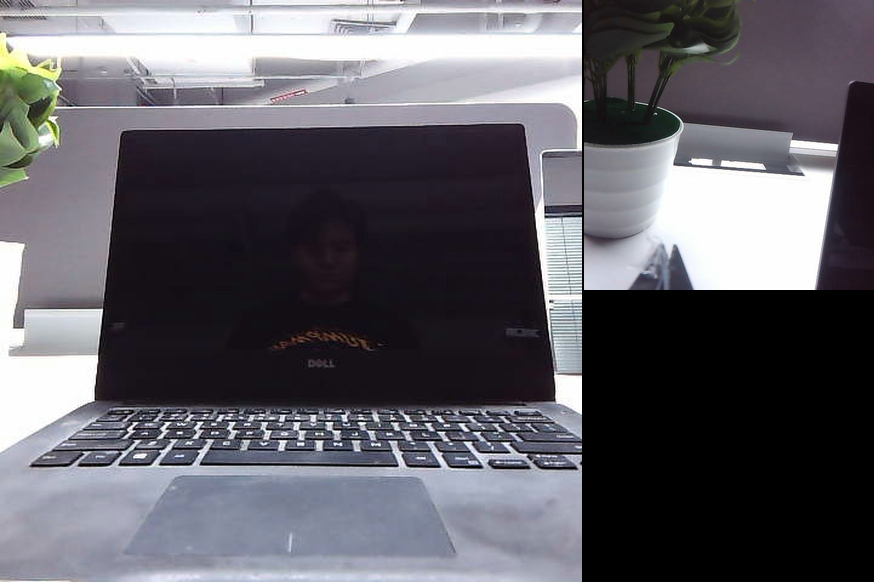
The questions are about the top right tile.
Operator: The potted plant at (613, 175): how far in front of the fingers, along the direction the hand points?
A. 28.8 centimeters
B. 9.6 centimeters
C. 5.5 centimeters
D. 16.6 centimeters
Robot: D
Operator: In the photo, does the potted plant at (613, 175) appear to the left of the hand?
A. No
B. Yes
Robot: B
